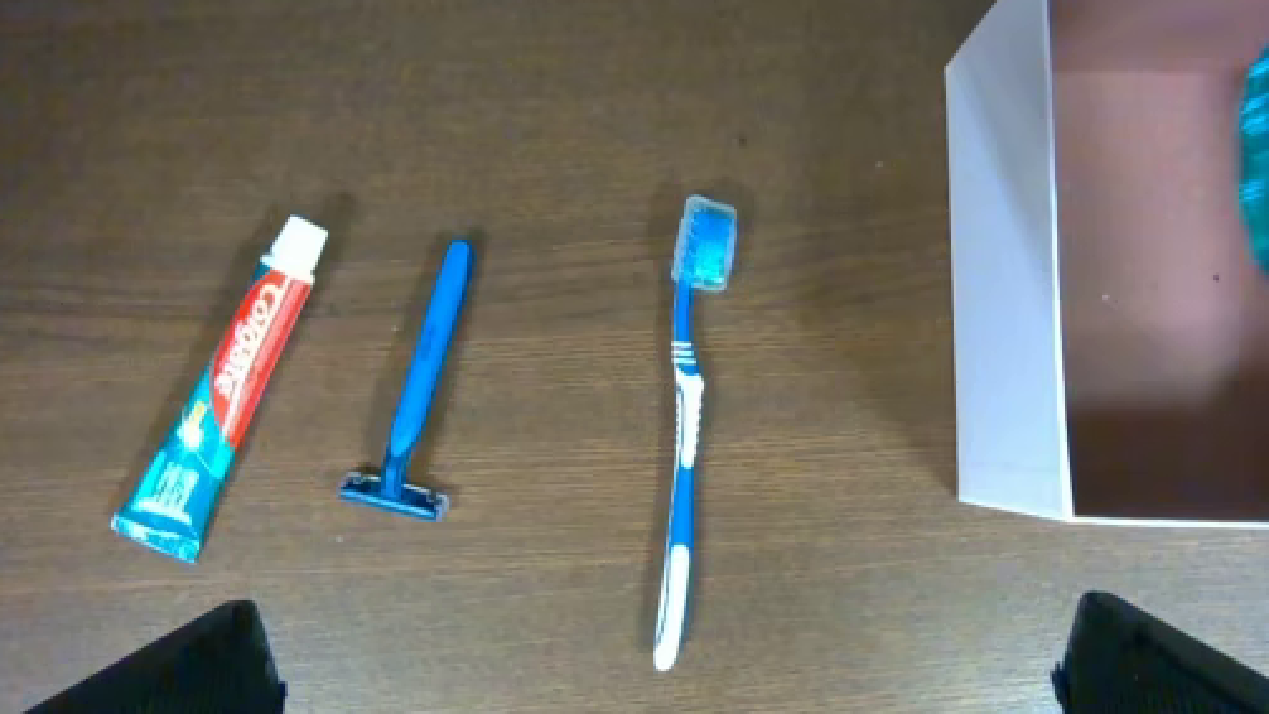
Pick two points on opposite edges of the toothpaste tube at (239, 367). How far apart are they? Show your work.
Real span ≈ 14.1 cm
Opposite edges: (150, 546), (312, 223)
Apparent span = √((312 − 150)² + (546 − 223)²) = 361 px
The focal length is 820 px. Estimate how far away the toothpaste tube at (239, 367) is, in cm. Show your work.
Distance from the camera = focal length × real span ÷ apparent span = 820 × 14.1 ÷ 361 = 32.0 cm
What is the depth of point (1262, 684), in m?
0.07
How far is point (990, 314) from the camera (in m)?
0.31
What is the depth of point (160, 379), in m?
0.34
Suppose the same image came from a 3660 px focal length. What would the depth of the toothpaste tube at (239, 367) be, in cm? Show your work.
Distance from the camera = focal length × real span ÷ apparent span = 3660 × 14.1 ÷ 361 = 143.0 cm
